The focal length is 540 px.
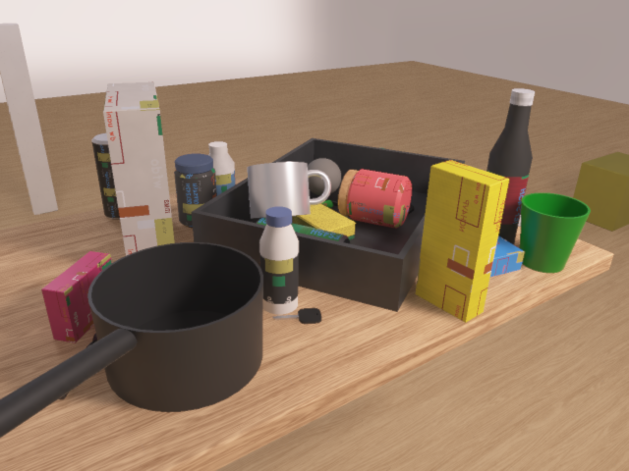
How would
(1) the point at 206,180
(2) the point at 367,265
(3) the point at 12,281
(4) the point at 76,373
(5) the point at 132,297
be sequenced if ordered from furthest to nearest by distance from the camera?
(1) the point at 206,180 → (3) the point at 12,281 → (2) the point at 367,265 → (5) the point at 132,297 → (4) the point at 76,373

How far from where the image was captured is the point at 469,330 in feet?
2.136

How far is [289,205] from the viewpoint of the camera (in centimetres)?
75.9

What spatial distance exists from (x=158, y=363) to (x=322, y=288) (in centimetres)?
26.8

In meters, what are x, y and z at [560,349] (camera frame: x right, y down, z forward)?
(0.760, 0.353, 1.659)

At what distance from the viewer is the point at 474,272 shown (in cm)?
61.4

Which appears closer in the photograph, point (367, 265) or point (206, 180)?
point (367, 265)

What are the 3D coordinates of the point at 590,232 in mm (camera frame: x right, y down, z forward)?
(1236, -15, 2411)

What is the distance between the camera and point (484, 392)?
1.487 metres

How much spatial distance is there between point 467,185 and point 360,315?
200 mm

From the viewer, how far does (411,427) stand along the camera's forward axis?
1.367 meters

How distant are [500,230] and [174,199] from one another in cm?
55.7

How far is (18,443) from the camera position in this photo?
0.473 metres

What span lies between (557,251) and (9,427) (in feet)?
2.178

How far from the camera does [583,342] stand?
1.691 metres

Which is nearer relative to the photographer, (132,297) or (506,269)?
(132,297)

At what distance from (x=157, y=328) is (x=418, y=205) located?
0.521 m

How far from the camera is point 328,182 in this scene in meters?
0.815

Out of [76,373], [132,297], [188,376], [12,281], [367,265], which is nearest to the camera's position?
[76,373]

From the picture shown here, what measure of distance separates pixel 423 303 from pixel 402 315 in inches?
1.58

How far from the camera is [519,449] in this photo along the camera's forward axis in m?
1.310

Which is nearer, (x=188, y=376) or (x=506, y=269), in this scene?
(x=188, y=376)

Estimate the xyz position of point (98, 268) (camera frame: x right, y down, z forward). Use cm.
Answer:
(-25.0, 3.8, 62.4)
